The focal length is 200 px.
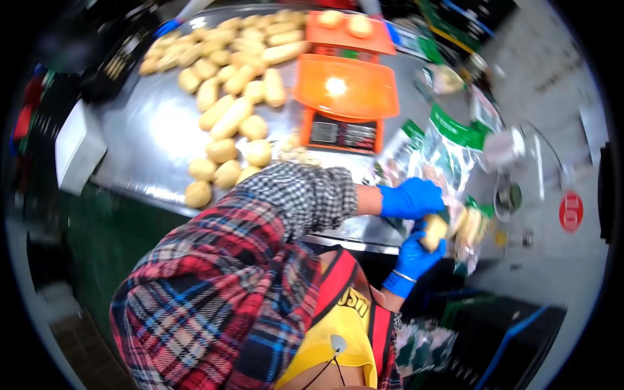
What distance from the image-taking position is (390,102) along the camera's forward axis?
20.09 inches

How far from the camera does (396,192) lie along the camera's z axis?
13.87 inches

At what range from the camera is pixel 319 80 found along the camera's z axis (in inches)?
19.86

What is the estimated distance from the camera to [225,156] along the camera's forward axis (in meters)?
0.530

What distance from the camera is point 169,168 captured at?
22.66 inches

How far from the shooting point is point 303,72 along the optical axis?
50.0 cm

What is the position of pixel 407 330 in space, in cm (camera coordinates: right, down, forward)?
(27.6, 39.3, 43.4)

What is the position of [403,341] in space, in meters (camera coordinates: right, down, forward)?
(0.262, 0.417, 0.412)

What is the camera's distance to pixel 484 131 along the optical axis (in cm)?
61.2

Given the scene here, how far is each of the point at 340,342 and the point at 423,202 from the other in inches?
11.00

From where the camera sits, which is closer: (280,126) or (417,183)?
(417,183)

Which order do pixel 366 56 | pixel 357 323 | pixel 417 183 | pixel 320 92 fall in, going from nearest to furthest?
1. pixel 357 323
2. pixel 417 183
3. pixel 320 92
4. pixel 366 56

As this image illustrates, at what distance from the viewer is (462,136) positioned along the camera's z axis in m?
0.420

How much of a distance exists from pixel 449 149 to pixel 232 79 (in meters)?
0.703

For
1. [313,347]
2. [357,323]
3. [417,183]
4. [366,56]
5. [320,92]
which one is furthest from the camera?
[366,56]

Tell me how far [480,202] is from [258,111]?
0.927 metres

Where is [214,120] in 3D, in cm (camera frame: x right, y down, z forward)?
(-30.0, -23.0, 53.9)

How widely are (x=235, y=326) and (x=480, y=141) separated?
0.637 metres

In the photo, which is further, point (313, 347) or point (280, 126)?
point (280, 126)

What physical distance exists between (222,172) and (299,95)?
306 mm

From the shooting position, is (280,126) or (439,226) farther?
(280,126)

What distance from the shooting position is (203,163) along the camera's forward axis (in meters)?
0.527

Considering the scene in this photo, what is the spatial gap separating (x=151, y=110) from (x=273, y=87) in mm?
548
